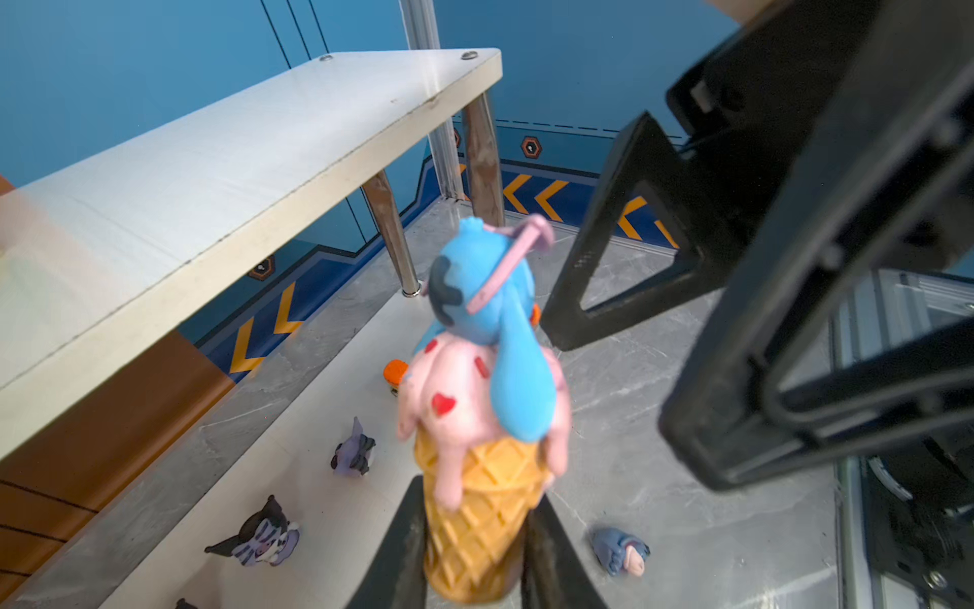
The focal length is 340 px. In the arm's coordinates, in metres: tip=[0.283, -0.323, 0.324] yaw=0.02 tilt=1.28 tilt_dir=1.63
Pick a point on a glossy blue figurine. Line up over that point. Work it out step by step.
Glossy blue figurine: at (482, 280)
Going straight down, the gripper lands at: (477, 491)
Error right in the image: about 0.009 m
Error up in the image: about 0.015 m
Image right, in the arm's axes = (cos(yaw), sin(yaw)) = (cos(0.02), sin(0.02)) = (1.000, 0.020)
Image up, in the arm's axes = (-sin(yaw), cos(yaw)) = (-0.020, 1.000)
Move = error right * image right + error up * image up = 0.009 * (1.000, 0.020) + 0.015 * (-0.020, 1.000) = (0.009, 0.015) m
Target = tip + move = (0.283, -0.323) + (0.009, 0.015) = (0.292, -0.308) m
Length of the move = sqrt(0.009^2 + 0.015^2) = 0.017 m
Lined up already (within 0.02 m)? 0.017 < 0.02, so yes
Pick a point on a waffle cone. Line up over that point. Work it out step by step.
Waffle cone: at (475, 542)
Going straight down, the gripper lands at: (477, 491)
Error right in the image: about 0.004 m
Error up in the image: about -0.017 m
Image right, in the arm's axes = (cos(yaw), sin(yaw)) = (cos(0.02), sin(0.02)) = (1.000, 0.020)
Image up, in the arm's axes = (-sin(yaw), cos(yaw)) = (-0.020, 1.000)
Move = error right * image right + error up * image up = 0.004 * (1.000, 0.020) + (-0.017) * (-0.020, 1.000) = (0.004, -0.017) m
Target = tip + move = (0.283, -0.323) + (0.004, -0.017) = (0.287, -0.340) m
Length of the move = sqrt(0.004^2 + (-0.017)^2) = 0.017 m
Lined up already (within 0.02 m)? 0.017 < 0.02, so yes
